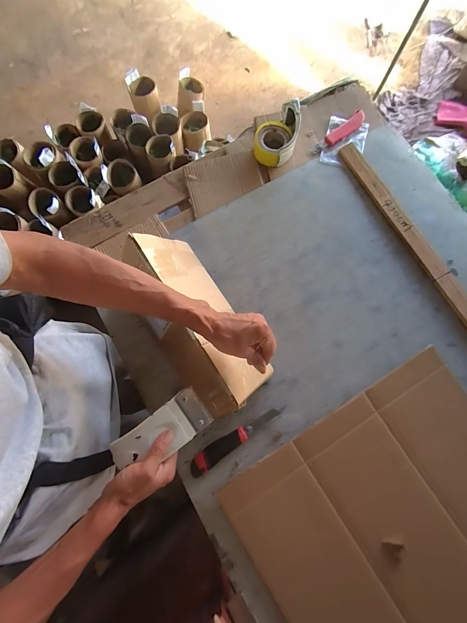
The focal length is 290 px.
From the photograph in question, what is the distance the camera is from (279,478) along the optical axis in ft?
2.009

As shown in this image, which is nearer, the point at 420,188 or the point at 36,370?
the point at 36,370

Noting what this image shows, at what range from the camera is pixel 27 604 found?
1.027ft

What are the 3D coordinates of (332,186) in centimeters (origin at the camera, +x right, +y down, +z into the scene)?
(26.3, -33.2, 75.5)

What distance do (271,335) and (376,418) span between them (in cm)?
38.1

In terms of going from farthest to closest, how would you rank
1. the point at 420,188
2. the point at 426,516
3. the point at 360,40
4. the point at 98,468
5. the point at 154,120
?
the point at 360,40 → the point at 154,120 → the point at 420,188 → the point at 426,516 → the point at 98,468

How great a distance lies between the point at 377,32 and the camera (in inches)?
68.30

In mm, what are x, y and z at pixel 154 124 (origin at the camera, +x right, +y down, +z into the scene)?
(-342, -812, 1236)

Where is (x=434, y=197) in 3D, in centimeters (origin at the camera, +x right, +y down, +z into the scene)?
(53.0, -30.2, 75.3)

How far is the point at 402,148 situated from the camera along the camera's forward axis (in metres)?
0.783

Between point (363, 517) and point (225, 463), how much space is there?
30.7 cm

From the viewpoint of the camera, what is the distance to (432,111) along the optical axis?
5.470ft

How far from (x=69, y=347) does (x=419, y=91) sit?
231.4cm

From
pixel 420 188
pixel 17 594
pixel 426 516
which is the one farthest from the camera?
pixel 420 188

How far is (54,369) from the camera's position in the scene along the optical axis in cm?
40.8

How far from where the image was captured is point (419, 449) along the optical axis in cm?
62.7

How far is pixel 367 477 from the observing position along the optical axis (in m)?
0.618

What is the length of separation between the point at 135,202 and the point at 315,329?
576mm

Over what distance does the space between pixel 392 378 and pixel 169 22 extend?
237.3cm

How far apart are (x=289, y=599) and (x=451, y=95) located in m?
2.453

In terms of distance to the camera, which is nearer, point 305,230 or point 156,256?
point 156,256

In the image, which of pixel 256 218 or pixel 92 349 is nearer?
pixel 92 349

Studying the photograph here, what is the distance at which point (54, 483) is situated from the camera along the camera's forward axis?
1.216 feet
